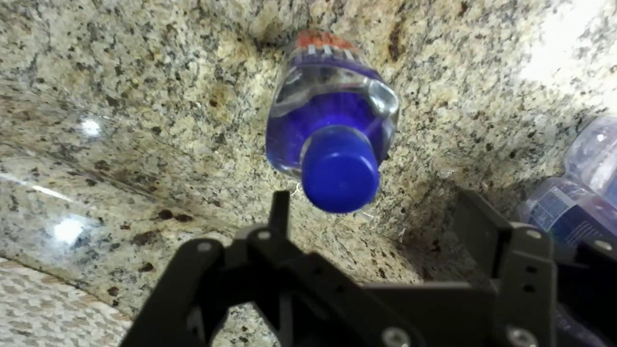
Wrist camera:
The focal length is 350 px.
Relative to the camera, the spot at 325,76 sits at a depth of 6.4 in.
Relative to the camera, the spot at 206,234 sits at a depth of 9.2 in.
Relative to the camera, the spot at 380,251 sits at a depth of 13.5 in.
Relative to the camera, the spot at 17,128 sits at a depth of 9.7 in.
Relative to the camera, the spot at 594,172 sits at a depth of 12.0 in.
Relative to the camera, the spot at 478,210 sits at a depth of 5.5 in.
